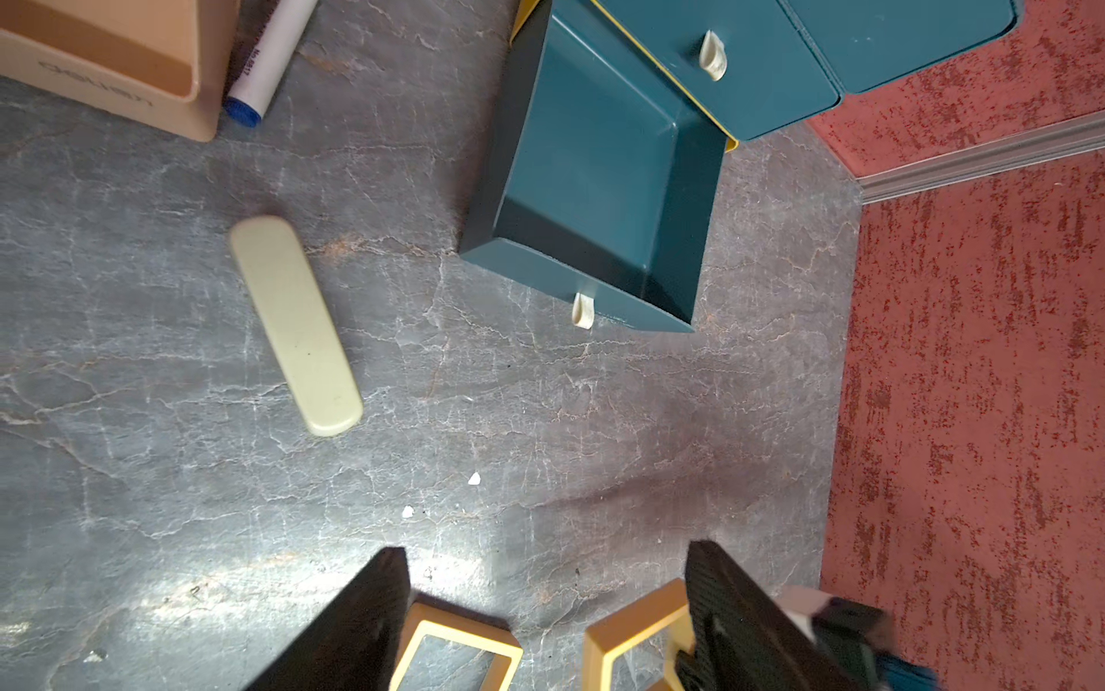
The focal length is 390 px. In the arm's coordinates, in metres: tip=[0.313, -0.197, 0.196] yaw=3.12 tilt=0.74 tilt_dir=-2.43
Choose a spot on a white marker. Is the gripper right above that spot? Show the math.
White marker: pixel (255, 84)
Where the gripper would land: (386, 426)
Gap right in the image ≈ -0.066 m
Gap up in the image ≈ 0.175 m
Image right, in the arm's axes = (cos(yaw), sin(yaw)) = (cos(3.12), sin(3.12)) = (-1.000, 0.022)
Image up, in the arm's axes = (-sin(yaw), cos(yaw)) = (-0.022, -1.000)
Move = gap right × image right + gap up × image up = -0.066 × (-1.000, 0.022) + 0.175 × (-0.022, -1.000) = (0.062, -0.176) m
Goal = tip + move = (0.313, -0.197) + (0.062, -0.176) = (0.375, -0.373) m
Length of the move = √(0.062² + (-0.176)²) = 0.187 m
Lined up (within 0.02 m)? 0.187 ≥ 0.02, so no
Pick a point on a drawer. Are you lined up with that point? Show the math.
Drawer: pixel (593, 202)
Where the gripper would land: (386, 426)
Gap right in the image ≈ 0.167 m
Gap up in the image ≈ 0.162 m
Image right, in the arm's axes = (cos(yaw), sin(yaw)) = (cos(3.12), sin(3.12)) = (-1.000, 0.022)
Image up, in the arm's axes = (-sin(yaw), cos(yaw)) = (-0.022, -1.000)
Move = gap right × image right + gap up × image up = 0.167 × (-1.000, 0.022) + 0.162 × (-0.022, -1.000) = (-0.171, -0.158) m
Goal = tip + move = (0.313, -0.197) + (-0.171, -0.158) = (0.142, -0.355) m
Length of the move = √((-0.171)² + (-0.158)²) = 0.233 m
Lined up (within 0.02 m)? 0.233 ≥ 0.02, so no
